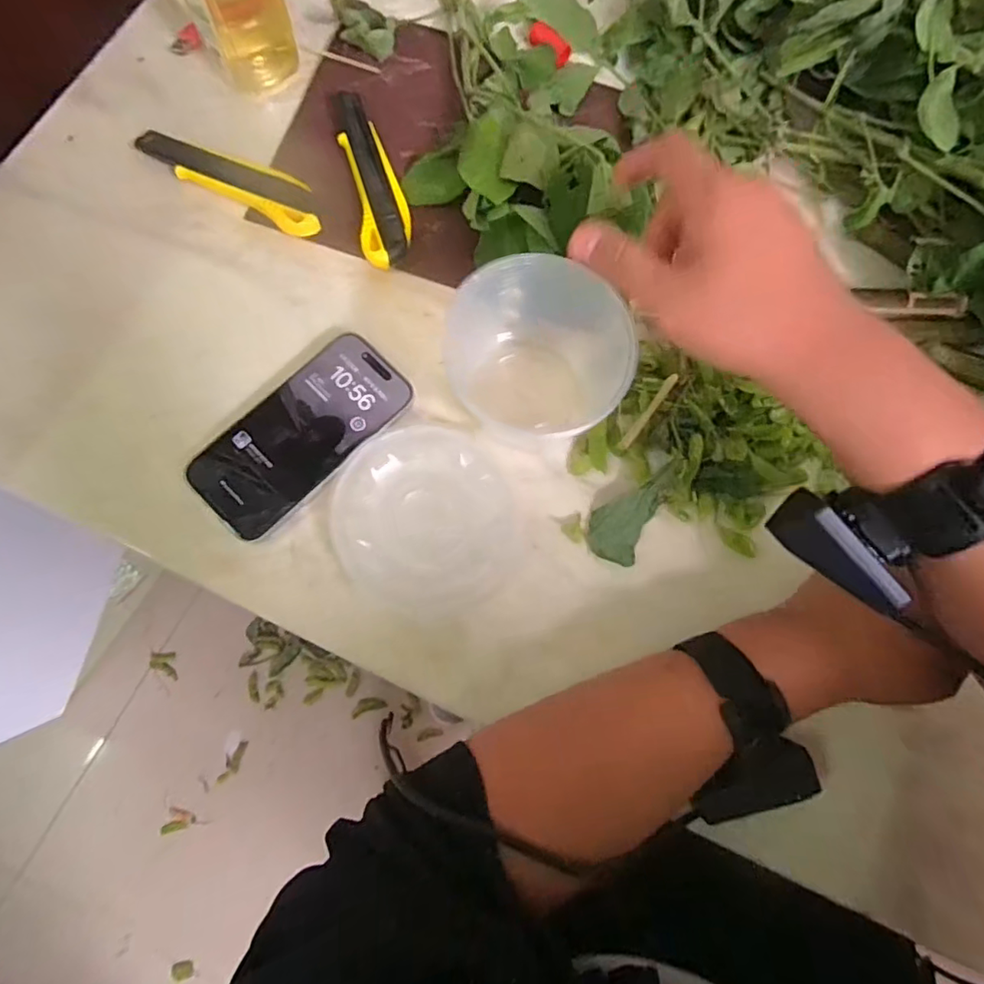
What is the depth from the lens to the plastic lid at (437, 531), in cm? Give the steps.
Edges: (327, 522), (520, 523)
Actual size across the line of sight: about 12.3 cm
Size in the image = sqrt((520 - 327)^2 + (523 - 522)^2) = 193 px
Focal length: about 570 px
Distance from the camera = focal length * actual size / size in the image = 570 * 12.3 / 193 = 36.3 cm
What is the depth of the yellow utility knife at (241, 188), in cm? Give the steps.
Edges: (140, 135), (322, 227)
Actual size across the line of sight: about 14.5 cm
Size in the image = sqrt((322 - 140)^2 + (227 - 135)^2) = 204 px
Distance from the camera = focal length * actual size / size in the image = 570 * 14.5 / 204 = 40.5 cm
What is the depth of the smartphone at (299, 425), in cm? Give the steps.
Edges: (213, 512), (383, 358)
Actual size across the line of sight: about 15.0 cm
Size in the image = sqrt((383 - 213)^2 + (512 - 358)^2) = 229 px
Distance from the camera = focal length * actual size / size in the image = 570 * 15.0 / 229 = 37.3 cm
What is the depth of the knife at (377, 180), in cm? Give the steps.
Edges: (355, 93), (393, 266)
Actual size across the line of sight: about 12.8 cm
Size in the image = sqrt((393 - 355)^2 + (266 - 93)^2) = 177 px
Distance from the camera = focal length * actual size / size in the image = 570 * 12.8 / 177 = 41.2 cm
